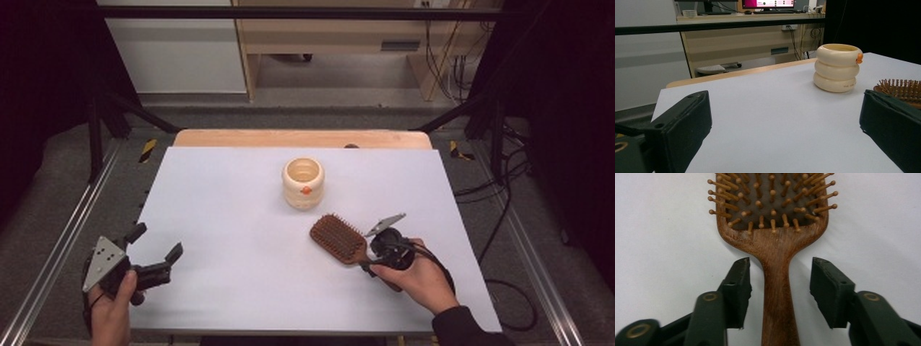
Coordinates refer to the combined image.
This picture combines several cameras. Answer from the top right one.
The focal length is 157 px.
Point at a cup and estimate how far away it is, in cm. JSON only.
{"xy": [836, 67], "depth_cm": 34.5}
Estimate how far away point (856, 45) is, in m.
1.58
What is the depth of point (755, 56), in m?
1.63
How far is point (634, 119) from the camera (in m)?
1.28
